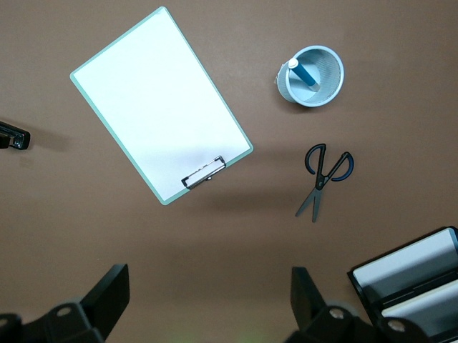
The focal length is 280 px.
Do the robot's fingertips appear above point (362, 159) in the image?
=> No
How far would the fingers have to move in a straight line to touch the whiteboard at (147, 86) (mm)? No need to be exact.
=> 446 millimeters
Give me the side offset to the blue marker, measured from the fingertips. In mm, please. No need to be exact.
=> Right: 107 millimeters
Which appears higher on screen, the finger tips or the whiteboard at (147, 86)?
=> The whiteboard at (147, 86)
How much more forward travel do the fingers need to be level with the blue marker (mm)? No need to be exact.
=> 260 millimeters
